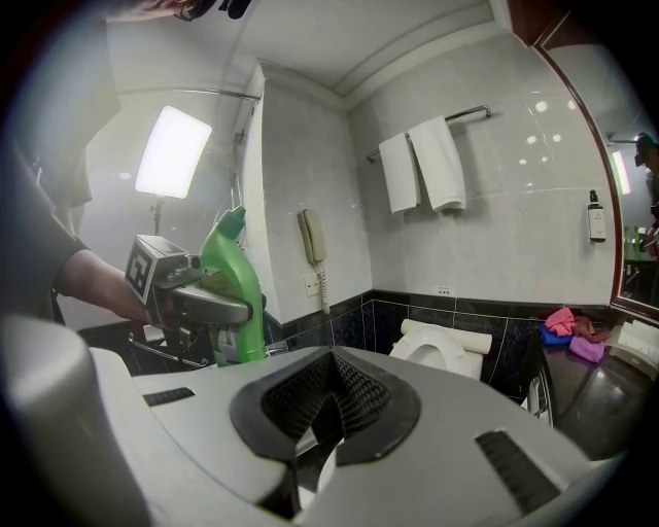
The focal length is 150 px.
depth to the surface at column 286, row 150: 56.6 centimeters.
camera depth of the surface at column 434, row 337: 45.7 centimeters.
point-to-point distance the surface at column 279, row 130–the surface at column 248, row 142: 26.0 centimeters.
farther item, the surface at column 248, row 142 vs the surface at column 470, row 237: The surface at column 248, row 142.
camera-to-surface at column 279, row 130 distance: 53.8 centimeters.
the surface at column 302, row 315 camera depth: 61.2 centimeters.
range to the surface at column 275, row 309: 57.4 centimeters.
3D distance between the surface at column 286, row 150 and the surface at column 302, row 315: 70.5 centimeters.
